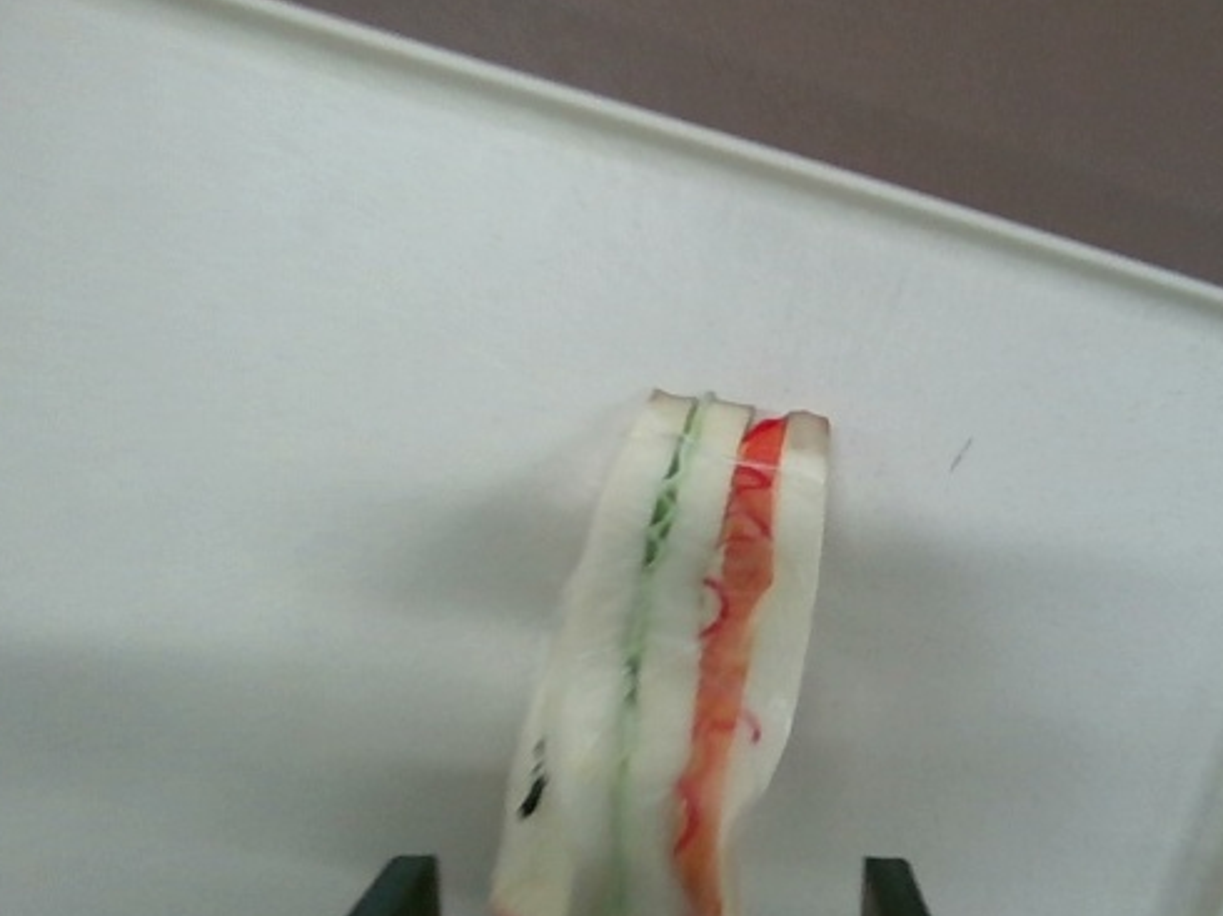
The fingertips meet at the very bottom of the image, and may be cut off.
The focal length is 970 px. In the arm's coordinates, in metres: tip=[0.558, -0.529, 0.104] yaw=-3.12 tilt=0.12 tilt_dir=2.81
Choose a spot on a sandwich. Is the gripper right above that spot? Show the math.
Sandwich: at (660, 747)
Going straight down, the gripper lands at: (651, 834)
Gap right in the picture: about 0.002 m
Gap up in the picture: about 0.016 m
Picture right, in the arm's axes = (cos(yaw), sin(yaw)) = (cos(-3.12), sin(-3.12)) = (-1.000, -0.022)
Picture up, in the arm's axes = (-sin(yaw), cos(yaw)) = (0.022, -1.000)
Move = gap right * picture right + gap up * picture up = 0.002 * (-1.000, -0.022) + 0.016 * (0.022, -1.000) = (-0.002, -0.016) m
Target = tip + move = (0.558, -0.529) + (-0.002, -0.016) = (0.556, -0.545) m
Distance to move = sqrt((-0.002)^2 + (-0.016)^2) = 0.016 m
Lined up (within 0.02 m)? 0.016 < 0.02, so yes
